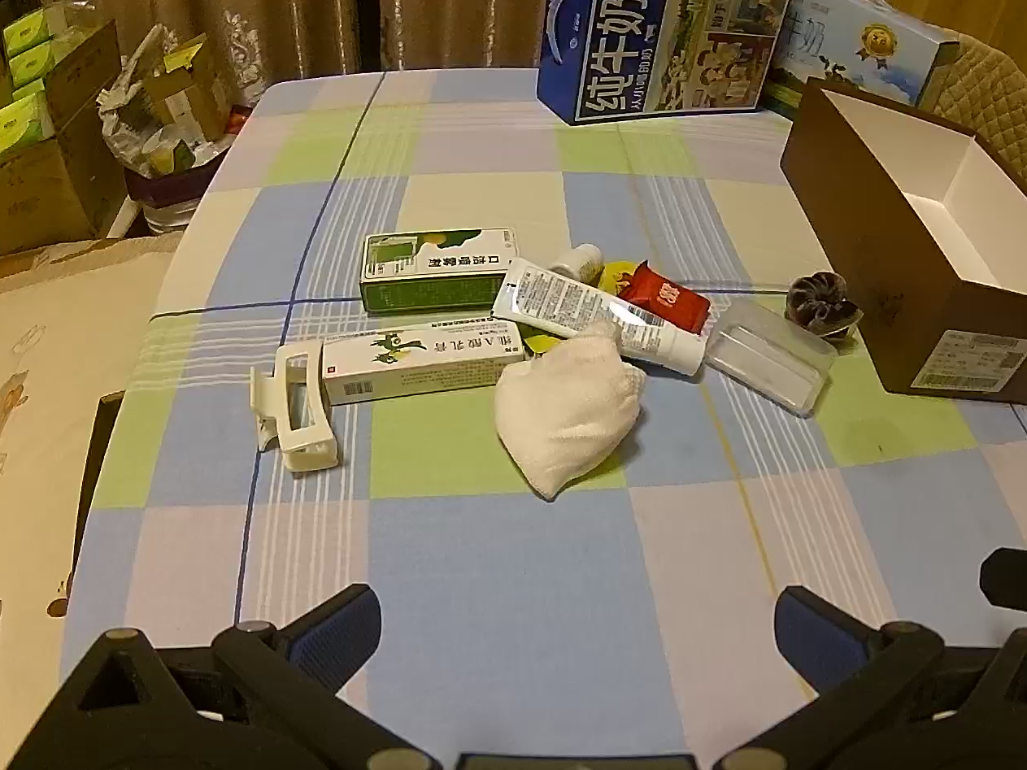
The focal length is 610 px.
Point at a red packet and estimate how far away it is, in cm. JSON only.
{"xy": [667, 298], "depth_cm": 42.6}
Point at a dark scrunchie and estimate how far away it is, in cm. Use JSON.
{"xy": [821, 306], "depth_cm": 43.2}
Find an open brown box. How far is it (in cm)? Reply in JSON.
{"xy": [902, 270], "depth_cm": 39.7}
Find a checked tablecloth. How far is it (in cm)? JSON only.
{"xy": [512, 563], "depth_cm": 31.8}
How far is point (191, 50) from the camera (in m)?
0.798
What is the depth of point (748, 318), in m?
0.456
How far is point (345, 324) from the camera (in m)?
0.407
